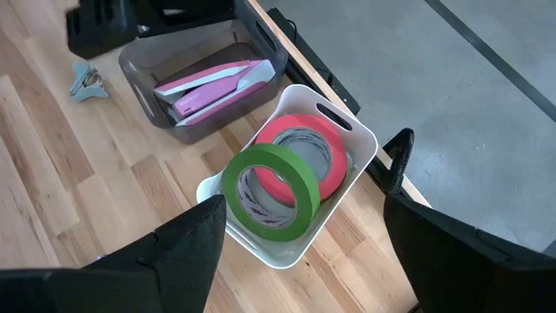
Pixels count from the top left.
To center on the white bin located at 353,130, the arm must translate right.
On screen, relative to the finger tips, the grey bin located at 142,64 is higher.
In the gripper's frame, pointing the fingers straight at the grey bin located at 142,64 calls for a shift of 0.218 m left and 0.038 m up.
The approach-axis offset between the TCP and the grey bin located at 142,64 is 0.337 m.
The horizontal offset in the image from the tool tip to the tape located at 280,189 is 0.015 m left.
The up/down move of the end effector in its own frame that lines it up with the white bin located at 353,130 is 0.040 m down.
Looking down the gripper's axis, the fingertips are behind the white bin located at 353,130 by 0.256 m.
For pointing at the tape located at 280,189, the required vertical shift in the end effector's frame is down.
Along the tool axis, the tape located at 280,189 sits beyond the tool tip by 0.215 m.
